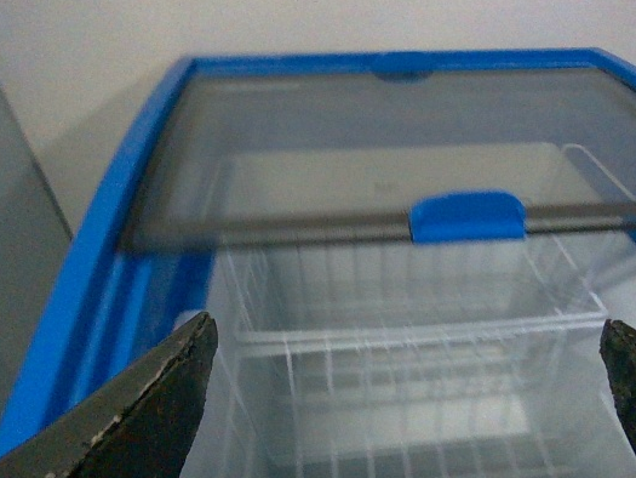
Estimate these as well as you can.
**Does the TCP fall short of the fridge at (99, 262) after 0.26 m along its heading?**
No

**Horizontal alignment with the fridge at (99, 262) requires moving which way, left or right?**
Left

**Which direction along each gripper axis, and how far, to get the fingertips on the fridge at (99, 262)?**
Left: 0.175 m, down: 0.098 m and forward: 0.175 m

